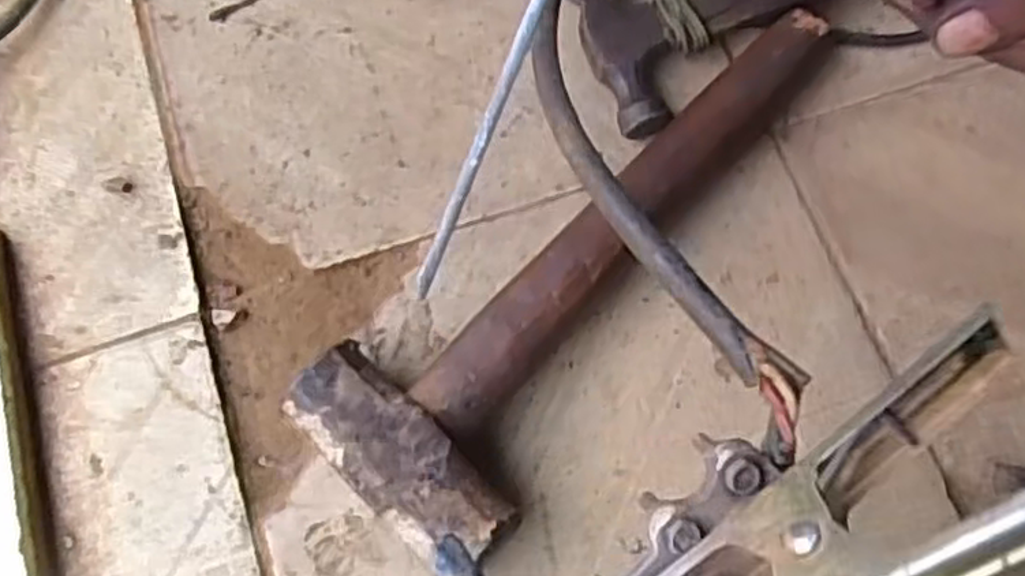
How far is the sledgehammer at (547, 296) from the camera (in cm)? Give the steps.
Edges: (357, 497), (829, 28)
Actual size across the view ≈ 31.1 cm
Size in the image = √((829 - 357)² + (497 - 28)²) = 665 px
Focal length ≈ 880 px
Distance = focal length × actual size / size in the image = 880 × 31.1 / 665 = 41.2 cm
